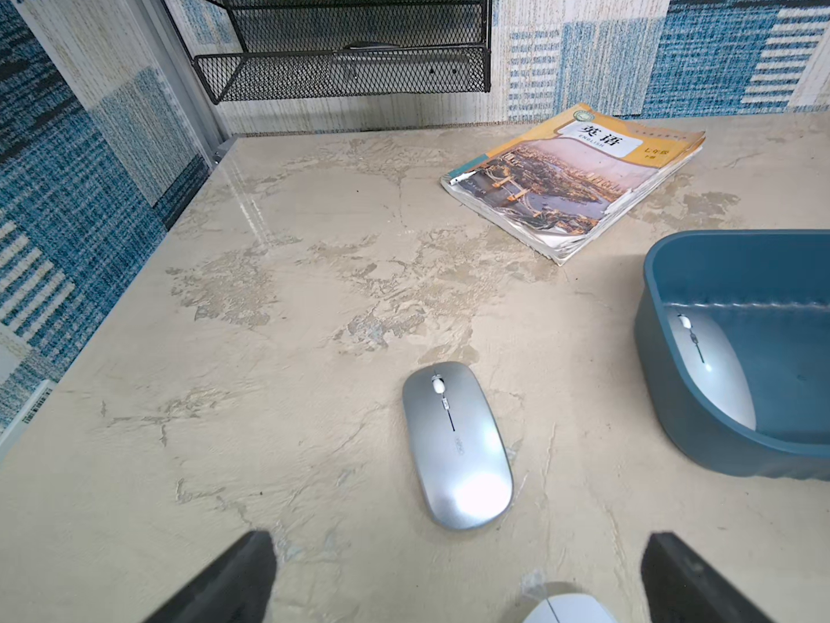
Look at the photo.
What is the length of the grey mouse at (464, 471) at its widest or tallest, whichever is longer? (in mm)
103
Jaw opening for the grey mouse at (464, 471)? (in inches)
2.1
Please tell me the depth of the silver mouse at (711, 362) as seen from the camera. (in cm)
25.9
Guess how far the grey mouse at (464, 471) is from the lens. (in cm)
23.1
